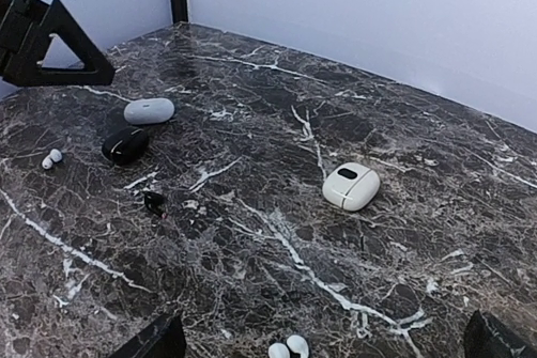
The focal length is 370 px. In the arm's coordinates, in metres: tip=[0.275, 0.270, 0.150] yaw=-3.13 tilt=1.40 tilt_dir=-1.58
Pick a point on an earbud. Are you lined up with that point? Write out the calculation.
Earbud: pixel (280, 357)
Going straight down, the gripper lands: below the image
Offset right in the image ~ -0.018 m
Offset up in the image ~ 0.047 m
Image right, in the arm's axes = (cos(yaw), sin(yaw)) = (cos(-3.13), sin(-3.13)) = (-1.000, -0.012)
Image up, in the arm's axes = (-sin(yaw), cos(yaw)) = (0.012, -1.000)
Move = offset right * image right + offset up * image up = -0.018 * (-1.000, -0.012) + 0.047 * (0.012, -1.000) = (0.019, -0.047) m
New position = tip + move = (0.275, 0.270) + (0.019, -0.047) = (0.294, 0.223) m
Length of the move = sqrt(0.019**2 + (-0.047)**2) = 0.051 m
Lined up (within 0.02 m)? 0.051 >= 0.02, so no
